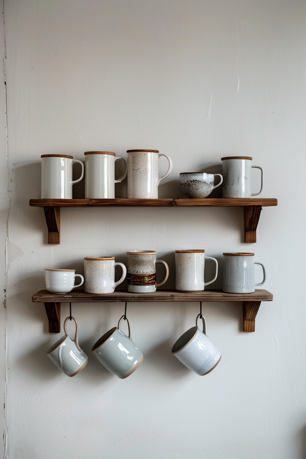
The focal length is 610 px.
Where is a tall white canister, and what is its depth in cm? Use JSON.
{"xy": [101, 174], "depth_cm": 150.5}
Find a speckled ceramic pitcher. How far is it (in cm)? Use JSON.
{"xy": [144, 173], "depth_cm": 150.3}
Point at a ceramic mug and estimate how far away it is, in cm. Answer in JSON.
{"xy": [118, 352], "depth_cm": 149.9}
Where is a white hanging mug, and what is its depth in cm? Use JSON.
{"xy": [197, 350], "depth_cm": 150.3}
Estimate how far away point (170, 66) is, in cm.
159.5
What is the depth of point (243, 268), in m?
1.514
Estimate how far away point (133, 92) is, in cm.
159.3
